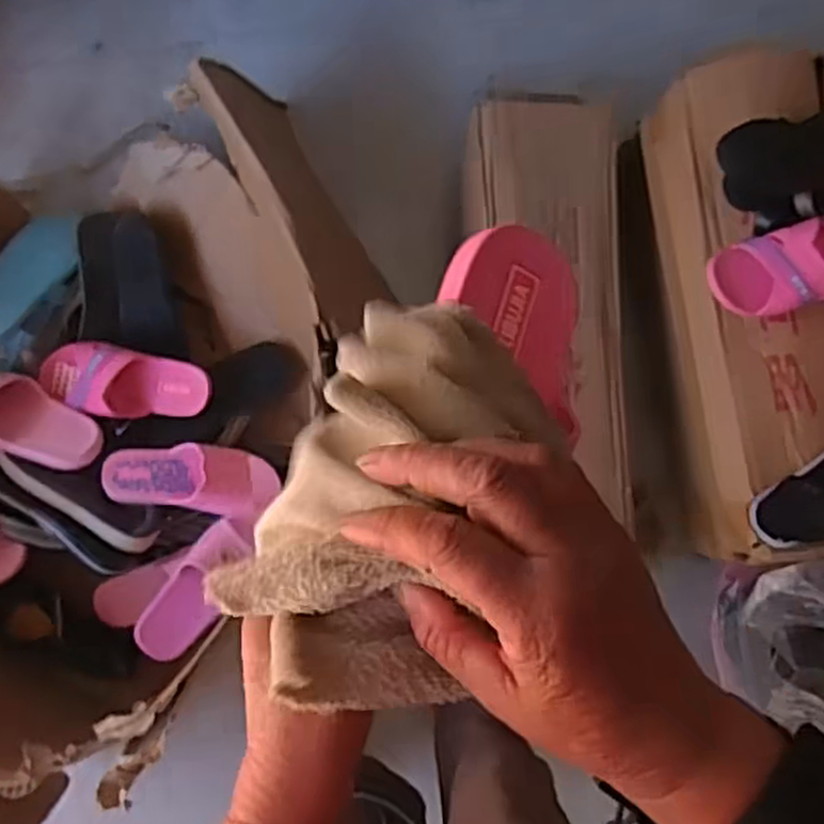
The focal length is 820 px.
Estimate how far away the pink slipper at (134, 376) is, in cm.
109.6
